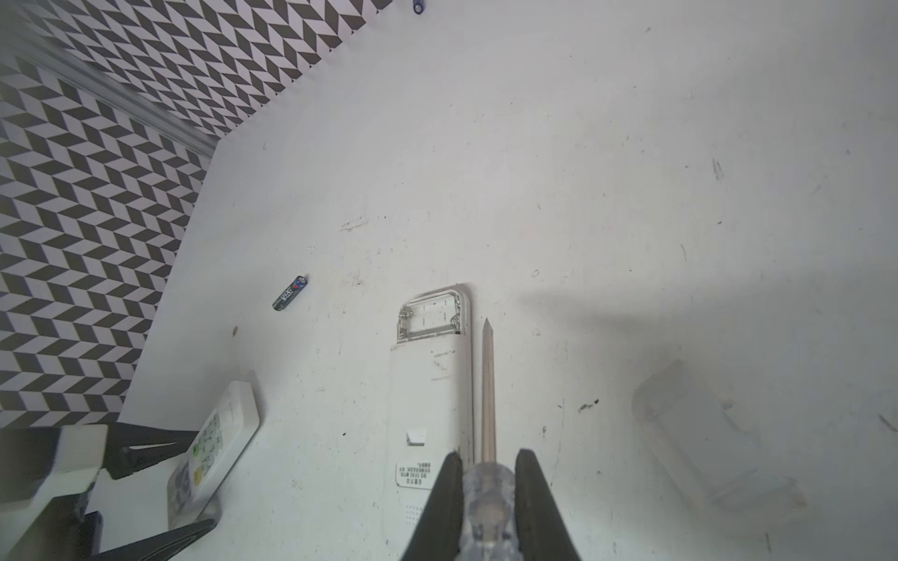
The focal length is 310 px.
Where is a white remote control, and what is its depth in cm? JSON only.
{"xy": [232, 423], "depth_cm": 27.5}
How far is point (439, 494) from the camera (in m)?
0.07
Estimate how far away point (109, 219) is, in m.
0.55
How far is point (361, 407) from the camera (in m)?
0.22
